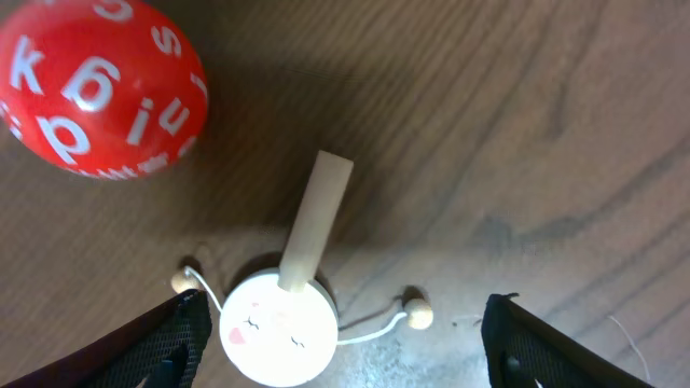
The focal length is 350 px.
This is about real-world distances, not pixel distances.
1. Between the point at (118, 161) and the point at (368, 354), what's the distance? Tell me briefly.
~124 millimetres
2. What's the depth to the point at (450, 303)? Tell me briefly.
I'd say 151 millimetres.
3. Distance, the point at (450, 303) to the point at (114, 116)? Tell me briefly.
I'd say 143 millimetres.
4. So how much further back is the point at (261, 231) than the point at (118, 161), then? Tell me briefly.
44 millimetres, approximately.
5. Depth of the point at (114, 116) from the viewer? Tell me briefly.
Approximately 103 millimetres.
6. At what distance from the camera does the point at (368, 354) appear? Tell me briefly.
It's roughly 154 millimetres from the lens.
7. Check whether the distance from the camera to the point at (95, 212) is below 330 millimetres. Write 1 for yes and 0 for no.
1
8. Is the point at (49, 275) less than 90 millimetres from the camera? Write 1 for yes and 0 for no.
0
